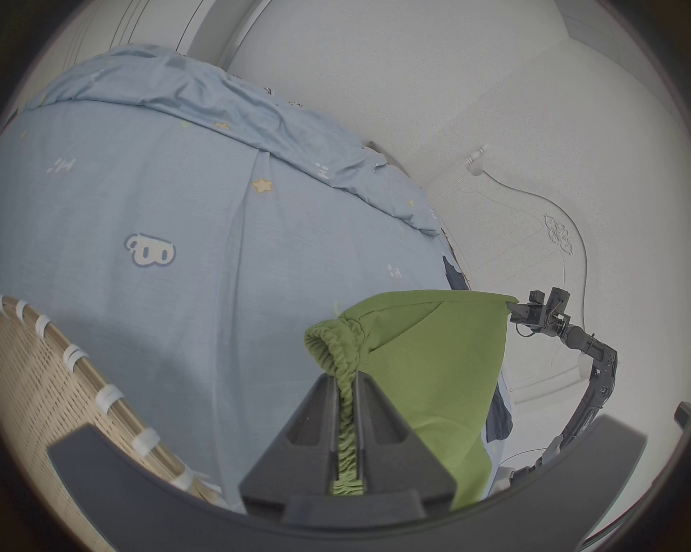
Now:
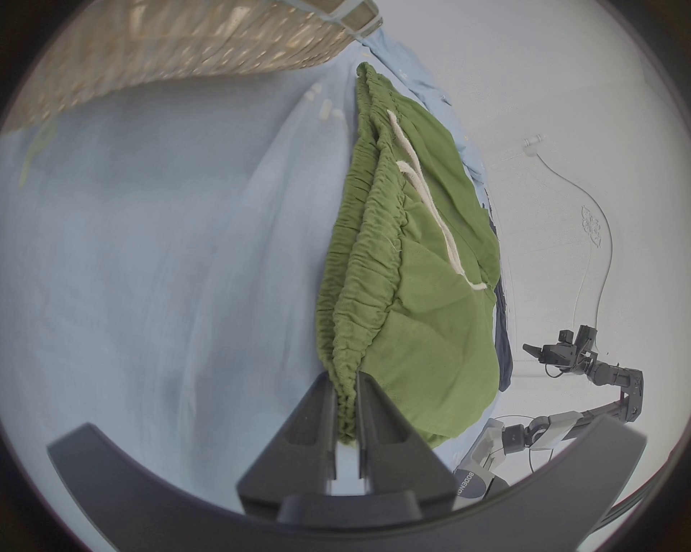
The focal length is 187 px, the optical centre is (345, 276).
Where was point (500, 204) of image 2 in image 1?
[459, 238]
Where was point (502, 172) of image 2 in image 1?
[452, 201]
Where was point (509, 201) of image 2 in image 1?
[467, 232]
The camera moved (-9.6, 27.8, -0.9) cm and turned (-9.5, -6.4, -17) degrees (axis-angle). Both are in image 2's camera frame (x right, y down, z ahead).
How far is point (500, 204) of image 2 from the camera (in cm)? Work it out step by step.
In image 1: (459, 238)
Lens distortion: too large to triangulate
Estimated depth ≈ 88.5 cm
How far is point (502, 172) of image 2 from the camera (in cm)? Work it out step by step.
In image 1: (452, 201)
Lens distortion: too large to triangulate
Estimated depth ≈ 88.8 cm
